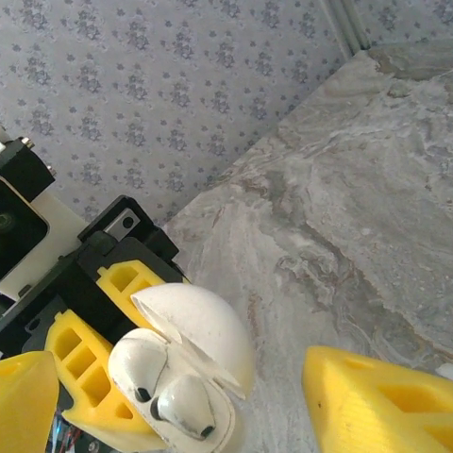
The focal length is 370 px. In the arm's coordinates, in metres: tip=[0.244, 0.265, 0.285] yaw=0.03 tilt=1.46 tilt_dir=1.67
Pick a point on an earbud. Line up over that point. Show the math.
Earbud: at (184, 403)
Spot straight below the gripper: (209, 392)
Offset right in the image ≈ -0.007 m
Offset up in the image ≈ -0.002 m
Image right, in the arm's axes = (cos(yaw), sin(yaw)) = (cos(0.03), sin(0.03)) = (1.000, 0.030)
Image up, in the arm's axes = (-sin(yaw), cos(yaw)) = (-0.030, 1.000)
Move = offset right · image right + offset up · image up = -0.007 · (1.000, 0.030) + (-0.002) · (-0.030, 1.000) = (-0.007, -0.002) m
Goal = tip + move = (0.244, 0.265) + (-0.007, -0.002) = (0.237, 0.263) m
Distance to move = √((-0.007)² + (-0.002)²) = 0.007 m
Lined up before moving (within 0.02 m)? 0.007 < 0.02, so yes
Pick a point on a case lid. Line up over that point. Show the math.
Case lid: at (190, 315)
Spot straight below the gripper: (209, 392)
Offset right in the image ≈ 0.005 m, ignoring height (the point only appears left of the landing spot because of the viewpoint)
Offset up in the image ≈ 0.013 m
Image right, in the arm's axes = (cos(yaw), sin(yaw)) = (cos(0.03), sin(0.03)) = (1.000, 0.030)
Image up, in the arm's axes = (-sin(yaw), cos(yaw)) = (-0.030, 1.000)
Move = offset right · image right + offset up · image up = 0.005 · (1.000, 0.030) + 0.013 · (-0.030, 1.000) = (0.005, 0.013) m
Goal = tip + move = (0.244, 0.265) + (0.005, 0.013) = (0.249, 0.278) m
Distance to move = √(0.005² + 0.013²) = 0.014 m
Lined up before moving (within 0.02 m)? 0.014 < 0.02, so yes
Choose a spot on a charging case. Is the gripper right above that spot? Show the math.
Charging case: at (198, 339)
Spot straight below the gripper: (209, 392)
Offset right in the image ≈ 0.006 m, ignoring height (the point only appears left of the landing spot because of the viewpoint)
Offset up in the image ≈ 0.006 m
Image right, in the arm's axes = (cos(yaw), sin(yaw)) = (cos(0.03), sin(0.03)) = (1.000, 0.030)
Image up, in the arm's axes = (-sin(yaw), cos(yaw)) = (-0.030, 1.000)
Move = offset right · image right + offset up · image up = 0.006 · (1.000, 0.030) + 0.006 · (-0.030, 1.000) = (0.006, 0.006) m
Goal = tip + move = (0.244, 0.265) + (0.006, 0.006) = (0.250, 0.271) m
Distance to move = √(0.006² + 0.006²) = 0.008 m
Lined up (within 0.02 m)? 0.008 < 0.02, so yes
